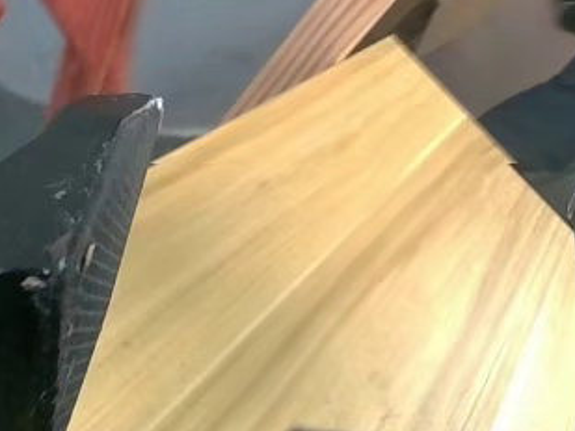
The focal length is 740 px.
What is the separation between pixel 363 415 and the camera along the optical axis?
1.327 ft

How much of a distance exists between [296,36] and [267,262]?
0.659 feet

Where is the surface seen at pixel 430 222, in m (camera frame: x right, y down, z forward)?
(0.100, 0.004, 0.514)

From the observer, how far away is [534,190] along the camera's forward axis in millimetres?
586

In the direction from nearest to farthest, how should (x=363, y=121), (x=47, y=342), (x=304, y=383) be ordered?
(x=47, y=342), (x=304, y=383), (x=363, y=121)

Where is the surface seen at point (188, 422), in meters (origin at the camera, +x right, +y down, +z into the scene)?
(-0.047, 0.098, 0.367)

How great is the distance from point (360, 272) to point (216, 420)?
0.462ft

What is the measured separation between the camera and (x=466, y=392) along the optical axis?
439mm

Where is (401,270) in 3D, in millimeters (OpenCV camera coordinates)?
(73, 35, 481)

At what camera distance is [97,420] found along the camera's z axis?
1.155ft

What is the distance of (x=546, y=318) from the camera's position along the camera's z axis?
49.7cm

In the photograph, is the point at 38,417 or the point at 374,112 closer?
the point at 38,417

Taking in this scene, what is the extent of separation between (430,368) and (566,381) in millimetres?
97

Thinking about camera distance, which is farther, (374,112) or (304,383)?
(374,112)

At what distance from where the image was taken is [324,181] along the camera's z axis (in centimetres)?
50.8

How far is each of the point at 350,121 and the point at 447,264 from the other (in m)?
0.135

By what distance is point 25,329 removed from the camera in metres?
0.064

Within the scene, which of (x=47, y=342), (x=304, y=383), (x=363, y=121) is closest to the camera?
(x=47, y=342)

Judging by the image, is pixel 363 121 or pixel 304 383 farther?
pixel 363 121

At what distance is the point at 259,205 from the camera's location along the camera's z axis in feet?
1.568

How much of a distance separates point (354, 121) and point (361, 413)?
23.5 cm

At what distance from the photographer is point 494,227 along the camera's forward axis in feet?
1.747
